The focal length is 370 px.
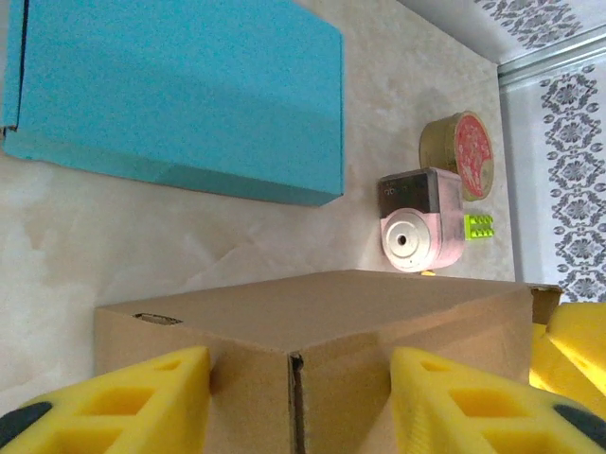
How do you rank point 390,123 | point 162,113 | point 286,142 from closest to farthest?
point 162,113, point 286,142, point 390,123

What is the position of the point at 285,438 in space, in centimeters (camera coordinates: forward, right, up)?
(7.7, -0.2, -4.4)

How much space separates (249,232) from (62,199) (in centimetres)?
11.1

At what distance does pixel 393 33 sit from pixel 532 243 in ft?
1.402

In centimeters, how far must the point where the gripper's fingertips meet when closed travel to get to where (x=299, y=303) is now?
5.2

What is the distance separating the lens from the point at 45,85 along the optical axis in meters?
0.156

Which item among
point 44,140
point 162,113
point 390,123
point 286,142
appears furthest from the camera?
point 390,123

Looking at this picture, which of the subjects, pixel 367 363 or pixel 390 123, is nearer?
pixel 367 363

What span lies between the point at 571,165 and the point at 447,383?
647 millimetres

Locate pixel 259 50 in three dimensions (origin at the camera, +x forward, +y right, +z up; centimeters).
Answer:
(23.0, -2.3, 11.1)

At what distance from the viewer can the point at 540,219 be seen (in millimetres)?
599

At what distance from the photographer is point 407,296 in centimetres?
14.7

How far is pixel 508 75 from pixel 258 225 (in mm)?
575

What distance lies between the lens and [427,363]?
81 mm

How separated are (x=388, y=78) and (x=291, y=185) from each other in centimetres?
20.7

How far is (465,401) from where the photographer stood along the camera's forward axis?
2.80 inches

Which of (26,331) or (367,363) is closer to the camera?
(367,363)

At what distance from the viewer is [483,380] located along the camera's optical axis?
0.072 meters

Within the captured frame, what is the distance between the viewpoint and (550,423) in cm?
5.8

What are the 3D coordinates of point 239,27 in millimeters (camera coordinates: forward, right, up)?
(221, -34, 121)

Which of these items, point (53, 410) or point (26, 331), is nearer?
point (53, 410)

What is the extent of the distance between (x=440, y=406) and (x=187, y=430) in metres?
0.050

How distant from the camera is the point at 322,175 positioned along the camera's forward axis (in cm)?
25.9

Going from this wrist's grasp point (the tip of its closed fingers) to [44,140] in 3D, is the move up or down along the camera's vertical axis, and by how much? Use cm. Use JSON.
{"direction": "up", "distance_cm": 7.3}

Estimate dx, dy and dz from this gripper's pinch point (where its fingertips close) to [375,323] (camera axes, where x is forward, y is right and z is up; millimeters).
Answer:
(6, 20, 9)

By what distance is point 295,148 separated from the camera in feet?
0.803

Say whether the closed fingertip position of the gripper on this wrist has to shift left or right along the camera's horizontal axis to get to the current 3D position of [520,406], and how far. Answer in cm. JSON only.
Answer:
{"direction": "right", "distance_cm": 3.8}
